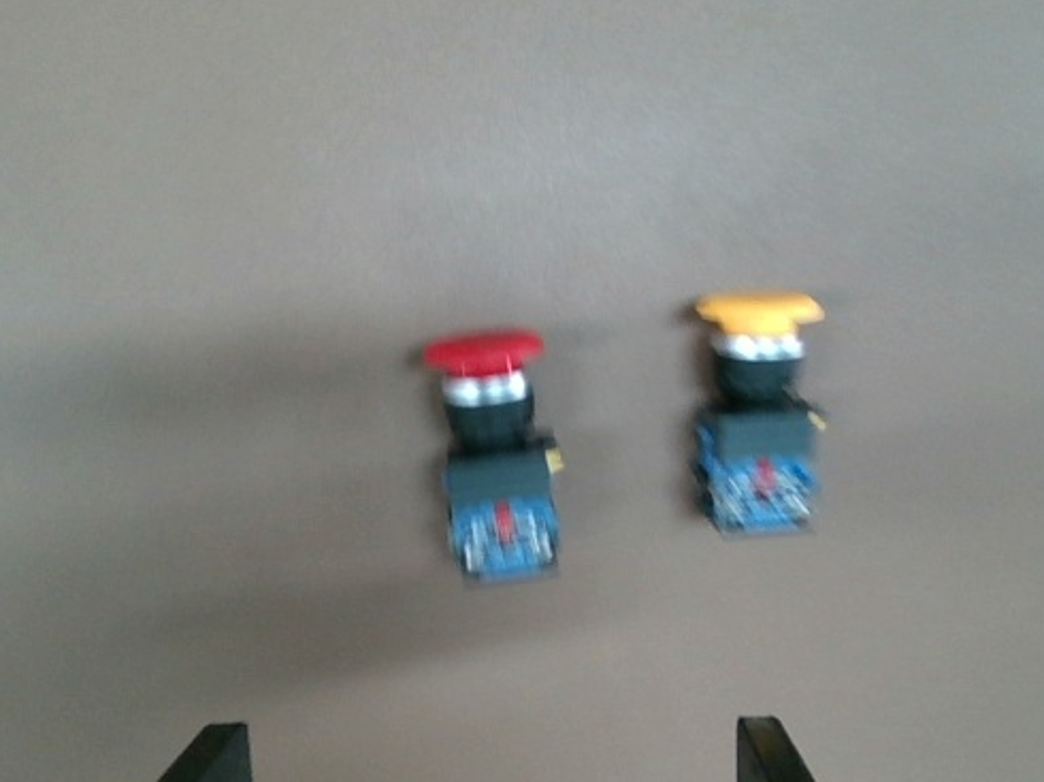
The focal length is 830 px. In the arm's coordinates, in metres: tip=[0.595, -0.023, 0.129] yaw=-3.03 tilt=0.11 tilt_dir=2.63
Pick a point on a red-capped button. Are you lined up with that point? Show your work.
Red-capped button: at (493, 478)
Spot straight below the gripper: (482, 561)
Error right in the picture: about 0.004 m
Error up in the picture: about 0.028 m
Picture right, in the arm's axes = (cos(yaw), sin(yaw)) = (cos(-3.03), sin(-3.03)) = (-0.994, -0.111)
Picture up, in the arm's axes = (-sin(yaw), cos(yaw)) = (0.111, -0.994)
Move = error right * picture right + error up * picture up = 0.004 * (-0.994, -0.111) + 0.028 * (0.111, -0.994) = (-0.001, -0.028) m
Goal = tip + move = (0.595, -0.023) + (-0.001, -0.028) = (0.594, -0.051) m
Length of the move = sqrt((-0.001)^2 + (-0.028)^2) = 0.028 m
Lined up (within 0.02 m)? 0.028 >= 0.02, so no
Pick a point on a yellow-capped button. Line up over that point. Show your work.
Yellow-capped button: at (759, 437)
Spot straight below the gripper: (482, 561)
Error right in the picture: about 0.090 m
Error up in the picture: about 0.038 m
Picture right, in the arm's axes = (cos(yaw), sin(yaw)) = (cos(-3.03), sin(-3.03)) = (-0.994, -0.111)
Picture up, in the arm's axes = (-sin(yaw), cos(yaw)) = (0.111, -0.994)
Move = error right * picture right + error up * picture up = 0.090 * (-0.994, -0.111) + 0.038 * (0.111, -0.994) = (-0.085, -0.048) m
Goal = tip + move = (0.595, -0.023) + (-0.085, -0.048) = (0.510, -0.071) m
Length of the move = sqrt((-0.085)^2 + (-0.048)^2) = 0.098 m
Lined up before moving (within 0.02 m)? 0.098 >= 0.02, so no
